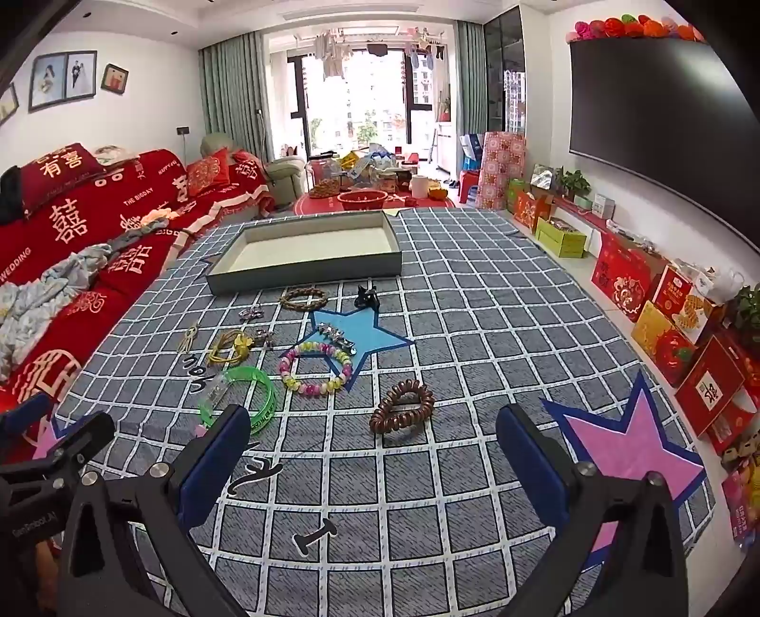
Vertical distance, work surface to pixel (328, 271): 0.016 m
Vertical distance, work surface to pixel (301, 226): 0.019 m
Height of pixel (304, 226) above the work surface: 0.018 m
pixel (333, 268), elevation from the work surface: 0.019 m
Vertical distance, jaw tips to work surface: 0.089 m
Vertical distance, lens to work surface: 0.198 m
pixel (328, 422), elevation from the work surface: 0.000 m
